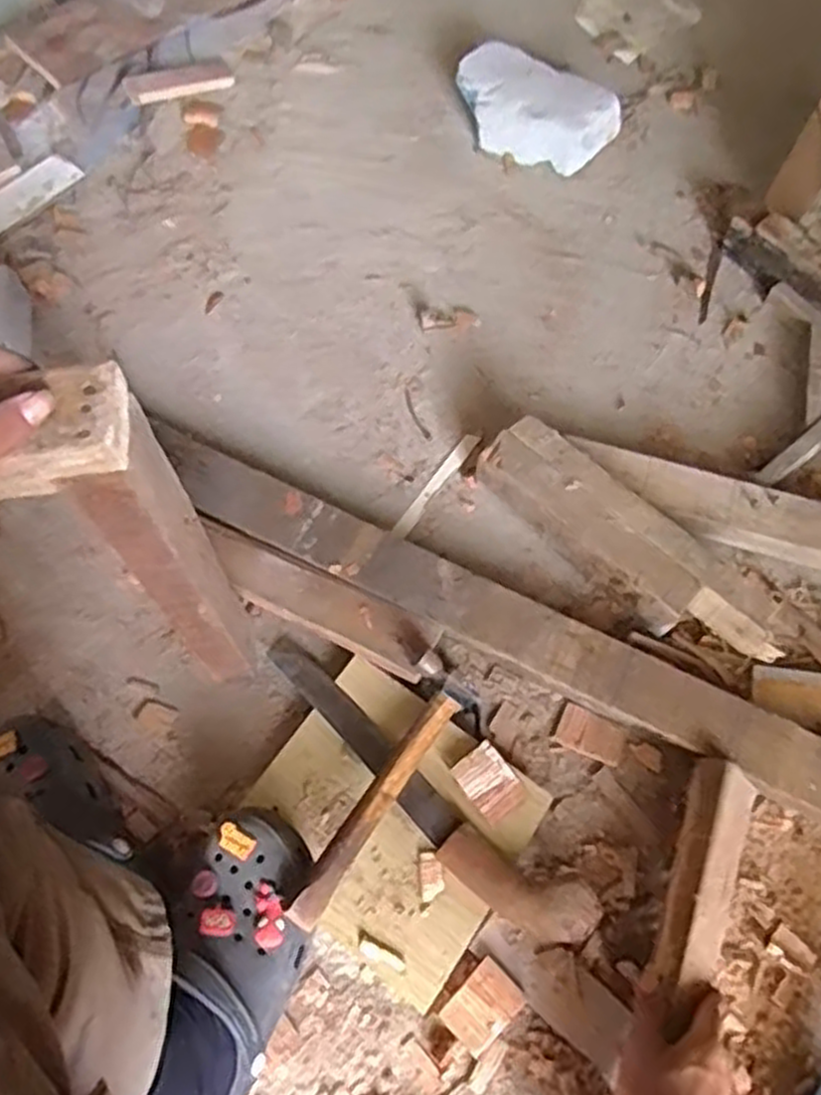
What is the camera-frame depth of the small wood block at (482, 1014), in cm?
64.2
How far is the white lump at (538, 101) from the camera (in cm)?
104.5
